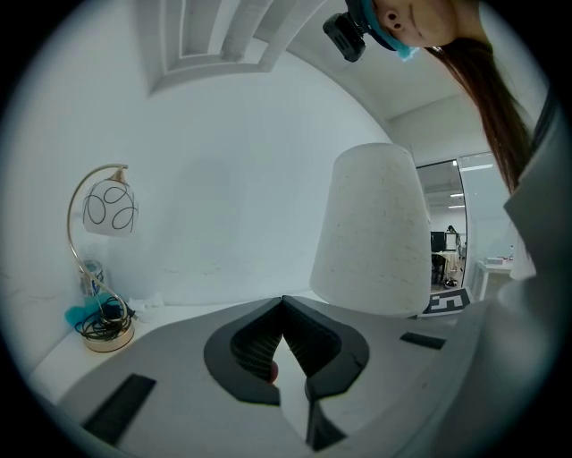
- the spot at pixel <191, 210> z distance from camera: 38.9 centimeters.
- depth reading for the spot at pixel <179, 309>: 34.5 centimeters.
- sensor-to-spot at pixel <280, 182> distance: 55.0 centimeters.
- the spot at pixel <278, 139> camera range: 54.6 centimeters.
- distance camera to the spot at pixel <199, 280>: 39.9 centimeters.
